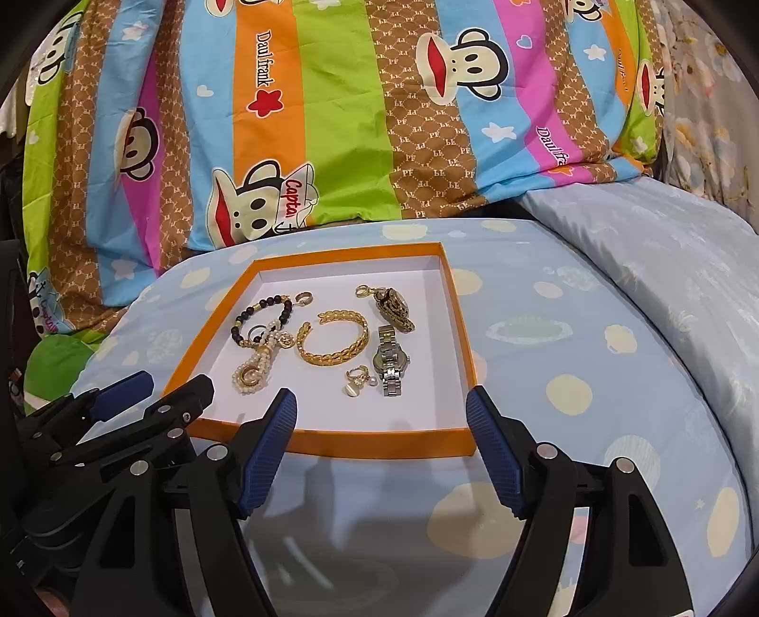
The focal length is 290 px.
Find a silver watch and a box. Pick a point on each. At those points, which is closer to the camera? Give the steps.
Silver watch: at (391, 360), depth: about 20.1 cm
Box: at (422, 423), depth: about 17.0 cm
Depths: 17.0 < 20.1
Answer: box
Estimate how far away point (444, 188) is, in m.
0.444
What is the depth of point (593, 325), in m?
0.210
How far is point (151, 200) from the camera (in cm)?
46.8
